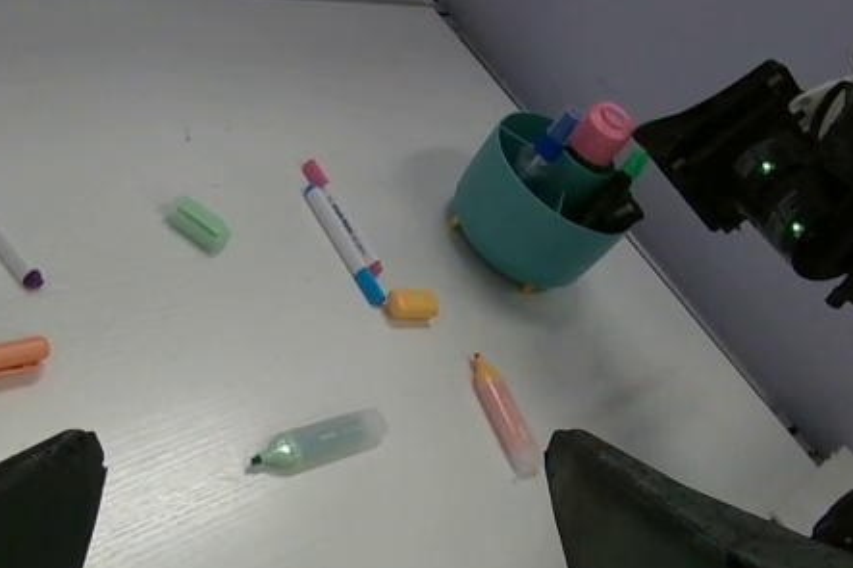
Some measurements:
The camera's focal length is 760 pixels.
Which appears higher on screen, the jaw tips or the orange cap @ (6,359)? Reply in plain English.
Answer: In the image, the orange cap @ (6,359) appears higher than the jaw tips.
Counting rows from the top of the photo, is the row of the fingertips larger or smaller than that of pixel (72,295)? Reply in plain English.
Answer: The row number is larger for the fingertips.
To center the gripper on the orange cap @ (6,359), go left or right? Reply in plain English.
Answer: To reach the orange cap @ (6,359), the hand has to go left.
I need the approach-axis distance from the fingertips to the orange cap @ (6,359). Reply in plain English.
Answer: Only counting the approach direction, the orange cap @ (6,359) is forward of the fingertip plane by 7.1in.
